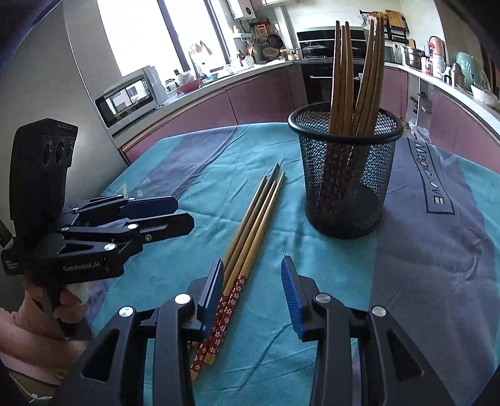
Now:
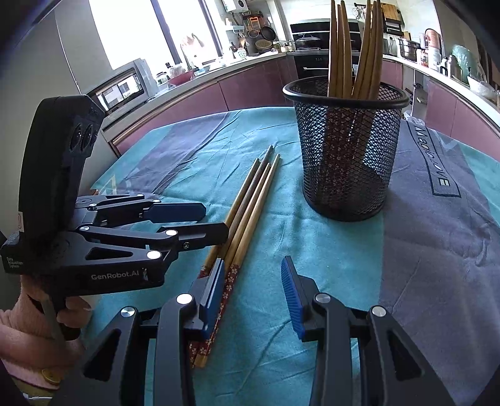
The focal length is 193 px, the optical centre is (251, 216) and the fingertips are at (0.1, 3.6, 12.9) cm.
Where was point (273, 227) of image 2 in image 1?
[277, 243]
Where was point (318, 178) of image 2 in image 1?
[319, 199]
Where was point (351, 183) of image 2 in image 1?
[348, 204]
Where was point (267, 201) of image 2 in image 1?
[272, 218]
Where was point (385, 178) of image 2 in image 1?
[380, 200]
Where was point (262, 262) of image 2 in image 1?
[267, 273]
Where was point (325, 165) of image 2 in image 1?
[325, 187]
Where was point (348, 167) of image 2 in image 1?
[346, 189]
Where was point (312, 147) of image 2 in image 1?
[314, 174]
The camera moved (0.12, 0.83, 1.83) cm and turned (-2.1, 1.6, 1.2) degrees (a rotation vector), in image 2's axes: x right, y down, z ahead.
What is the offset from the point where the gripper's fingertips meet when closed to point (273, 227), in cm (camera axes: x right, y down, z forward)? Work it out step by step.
Match in image 1: (277, 243)
Lens distortion: small
With the camera's turn undone = (277, 243) rotated by (2.1, -1.6, -1.2) degrees = (272, 235)
Shift in y = 235 - 227 = 8 px, too small to triangulate
Depth by eye ~ 15.7 cm
Right of the camera = (x - centre x) * depth / focal length = (273 - 251) * 15.7 / 193 = 1.8 cm
Down from the camera = (y - centre y) * depth / focal length = (227 - 216) * 15.7 / 193 = 0.9 cm
From the fingertips = (right, down, depth) - fingertips = (1.8, 0.9, 15.7) - (0.1, 3.6, 12.9) = (1.7, -2.7, 2.8) cm
Is that point where the fingertips would close? no
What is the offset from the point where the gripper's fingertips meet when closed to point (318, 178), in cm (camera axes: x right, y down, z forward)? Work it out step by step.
Match in image 1: (319, 199)
Lens distortion: too large to triangulate
Depth by eye ~ 13.4 cm
Right of the camera ~ 5.0 cm
Down from the camera ~ -2.8 cm
From the fingertips = (right, down, depth) - fingertips = (5.0, -2.8, 13.4) - (0.1, 3.6, 12.9) = (4.9, -6.4, 0.5) cm
Is that point where the fingertips would close? no
